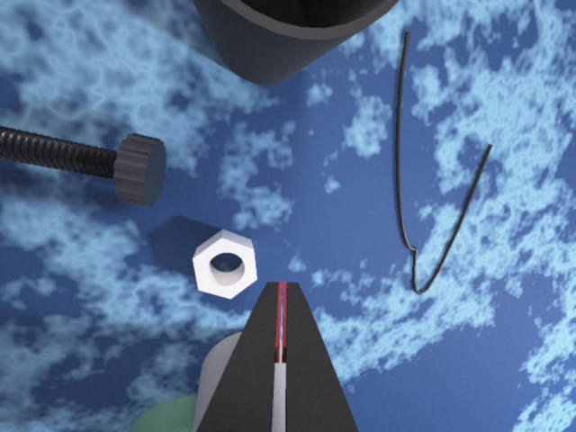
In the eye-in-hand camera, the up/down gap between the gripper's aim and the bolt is 6.2cm up.
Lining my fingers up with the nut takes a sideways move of 4.3cm left.
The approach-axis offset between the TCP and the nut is 3.8cm.
